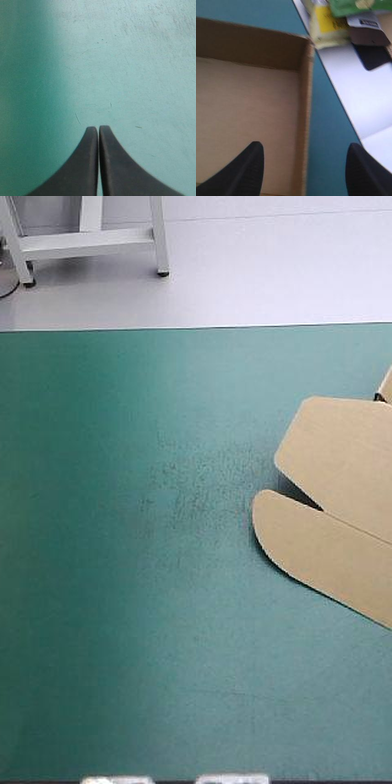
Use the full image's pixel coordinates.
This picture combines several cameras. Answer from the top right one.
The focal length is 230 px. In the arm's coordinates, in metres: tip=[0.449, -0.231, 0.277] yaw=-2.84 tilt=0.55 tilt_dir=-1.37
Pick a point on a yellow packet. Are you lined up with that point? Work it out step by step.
Yellow packet: pixel (325, 24)
Where the gripper would land: (292, 147)
Gap right in the picture ~ 0.058 m
Gap up in the picture ~ 0.228 m
Picture right, in the arm's axes = (cos(yaw), sin(yaw)) = (cos(-2.84), sin(-2.84)) = (-0.955, -0.297)
Picture up, in the arm's axes = (-sin(yaw), cos(yaw)) = (0.297, -0.955)
Move = gap right * picture right + gap up * picture up = 0.058 * (-0.955, -0.297) + 0.228 * (0.297, -0.955) = (0.012, -0.235) m
New position = tip + move = (0.449, -0.231) + (0.012, -0.235) = (0.461, -0.466) m
Distance to move = sqrt(0.012**2 + (-0.235)**2) = 0.235 m
Lined up (within 0.02 m)? 0.235 >= 0.02, so no
